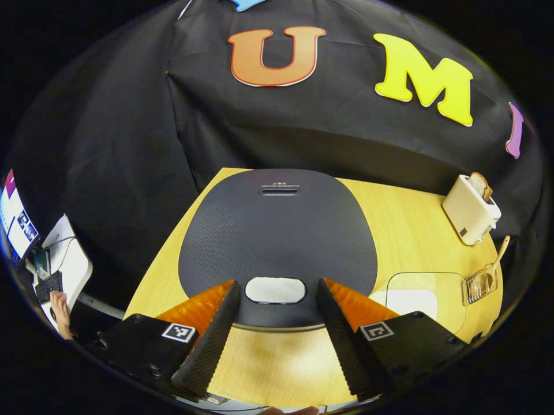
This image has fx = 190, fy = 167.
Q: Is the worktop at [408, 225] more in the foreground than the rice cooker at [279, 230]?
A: Nope.
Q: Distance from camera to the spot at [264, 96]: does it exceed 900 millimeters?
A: Nope.
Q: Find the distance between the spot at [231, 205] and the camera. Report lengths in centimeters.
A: ~23.1 centimeters.
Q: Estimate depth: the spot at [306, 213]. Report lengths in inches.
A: ~8.5 inches.
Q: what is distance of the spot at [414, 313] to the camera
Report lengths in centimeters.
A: ~6.4 centimeters.
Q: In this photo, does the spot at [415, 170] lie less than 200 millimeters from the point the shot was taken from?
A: Nope.
